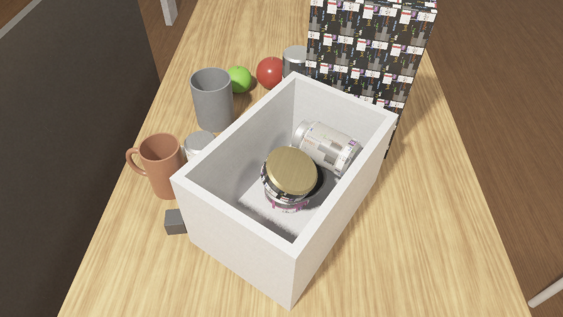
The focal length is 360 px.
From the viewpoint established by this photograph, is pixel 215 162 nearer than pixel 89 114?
Yes

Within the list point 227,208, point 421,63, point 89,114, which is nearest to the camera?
point 227,208

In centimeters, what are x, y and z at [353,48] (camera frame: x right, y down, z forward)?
(11.5, -17.5, 57.7)

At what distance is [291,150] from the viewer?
22.26 inches

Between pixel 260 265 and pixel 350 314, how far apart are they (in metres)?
0.164

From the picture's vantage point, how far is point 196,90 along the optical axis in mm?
700

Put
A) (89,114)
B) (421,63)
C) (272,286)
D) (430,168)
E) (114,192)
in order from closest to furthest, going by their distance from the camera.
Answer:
(272,286)
(114,192)
(430,168)
(421,63)
(89,114)

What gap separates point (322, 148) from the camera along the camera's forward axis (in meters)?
0.581

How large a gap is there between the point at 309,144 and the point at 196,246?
0.251 metres

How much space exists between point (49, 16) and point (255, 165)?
2.138 ft

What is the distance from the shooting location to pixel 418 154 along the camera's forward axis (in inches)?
29.47

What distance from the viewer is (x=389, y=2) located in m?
0.527

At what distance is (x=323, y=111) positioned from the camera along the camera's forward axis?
0.645 metres

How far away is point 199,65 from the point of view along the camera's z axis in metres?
0.943

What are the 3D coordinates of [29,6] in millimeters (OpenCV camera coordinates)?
(-567, -341, 811)

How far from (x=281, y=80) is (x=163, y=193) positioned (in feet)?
1.243

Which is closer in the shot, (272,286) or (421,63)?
(272,286)

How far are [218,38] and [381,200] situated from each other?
2.188 ft

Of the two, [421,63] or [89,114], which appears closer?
[421,63]

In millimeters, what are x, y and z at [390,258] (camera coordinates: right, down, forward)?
(179, 164, 592)

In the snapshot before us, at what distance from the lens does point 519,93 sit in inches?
89.50

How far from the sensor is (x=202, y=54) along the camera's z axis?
38.43 inches

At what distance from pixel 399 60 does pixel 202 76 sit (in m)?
0.398
